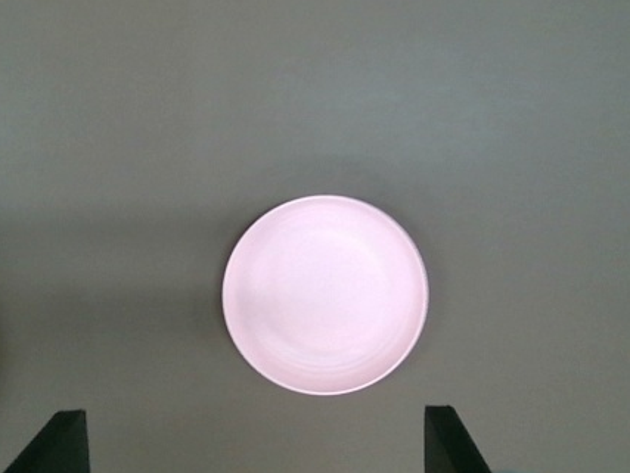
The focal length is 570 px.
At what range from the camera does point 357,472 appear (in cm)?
60.9

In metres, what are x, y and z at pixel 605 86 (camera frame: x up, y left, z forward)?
(0.147, -0.282, 0.556)

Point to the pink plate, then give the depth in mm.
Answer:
(323, 293), 574 mm

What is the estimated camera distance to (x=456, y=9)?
21.42 inches

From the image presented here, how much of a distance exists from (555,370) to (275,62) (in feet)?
1.38

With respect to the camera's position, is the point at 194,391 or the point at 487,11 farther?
the point at 194,391

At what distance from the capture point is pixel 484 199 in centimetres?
57.0

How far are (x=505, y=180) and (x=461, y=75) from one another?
112mm

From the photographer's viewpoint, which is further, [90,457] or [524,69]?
[90,457]

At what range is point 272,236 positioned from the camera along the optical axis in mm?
564

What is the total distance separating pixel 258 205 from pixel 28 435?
13.72 inches

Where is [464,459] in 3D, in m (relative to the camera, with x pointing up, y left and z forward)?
(-0.047, -0.031, 0.123)

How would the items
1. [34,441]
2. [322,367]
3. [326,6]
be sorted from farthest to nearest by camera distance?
[322,367] > [326,6] > [34,441]

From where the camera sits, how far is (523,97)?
1.826 ft

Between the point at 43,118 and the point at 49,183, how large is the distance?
0.214ft

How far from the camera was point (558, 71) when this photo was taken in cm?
55.3

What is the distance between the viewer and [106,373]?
592mm

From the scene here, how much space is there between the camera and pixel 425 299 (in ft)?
1.82
